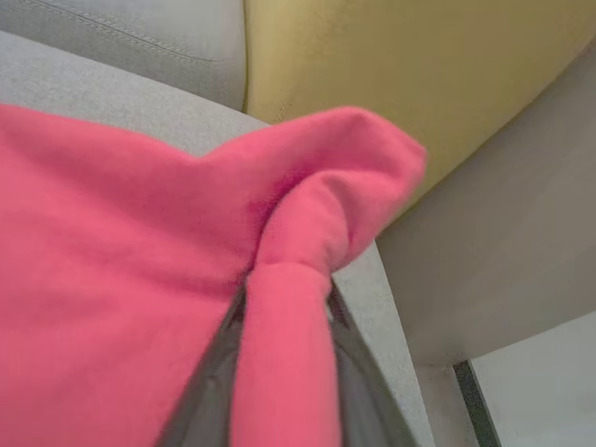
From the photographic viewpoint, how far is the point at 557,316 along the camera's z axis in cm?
56.8

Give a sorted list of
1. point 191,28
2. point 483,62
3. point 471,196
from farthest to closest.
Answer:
point 471,196, point 191,28, point 483,62

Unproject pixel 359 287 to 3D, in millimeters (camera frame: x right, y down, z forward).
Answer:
(47, 49, 265)

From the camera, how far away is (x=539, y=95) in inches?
18.00

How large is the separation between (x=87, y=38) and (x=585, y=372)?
83.5cm

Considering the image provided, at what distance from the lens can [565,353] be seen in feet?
1.94

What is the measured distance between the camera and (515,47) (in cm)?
38.4

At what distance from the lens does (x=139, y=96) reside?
0.29m

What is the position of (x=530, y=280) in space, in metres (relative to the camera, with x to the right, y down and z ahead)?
(0.290, 0.072, 0.441)

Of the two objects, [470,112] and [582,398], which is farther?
[582,398]

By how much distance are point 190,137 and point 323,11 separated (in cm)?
19.5

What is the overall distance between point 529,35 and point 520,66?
0.03 metres

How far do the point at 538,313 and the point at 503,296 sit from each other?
4.97 inches

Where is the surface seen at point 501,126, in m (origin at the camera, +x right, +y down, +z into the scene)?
(0.264, -0.125, 0.472)

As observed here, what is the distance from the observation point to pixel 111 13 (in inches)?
14.56

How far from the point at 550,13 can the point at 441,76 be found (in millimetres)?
114

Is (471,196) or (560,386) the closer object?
(471,196)

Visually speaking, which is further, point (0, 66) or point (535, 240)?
point (535, 240)

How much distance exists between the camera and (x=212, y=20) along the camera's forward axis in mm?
477

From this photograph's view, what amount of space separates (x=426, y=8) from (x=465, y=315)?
401 millimetres

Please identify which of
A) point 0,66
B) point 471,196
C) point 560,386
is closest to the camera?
point 0,66

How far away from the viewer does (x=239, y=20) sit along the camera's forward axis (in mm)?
533

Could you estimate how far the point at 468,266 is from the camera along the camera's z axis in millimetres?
504
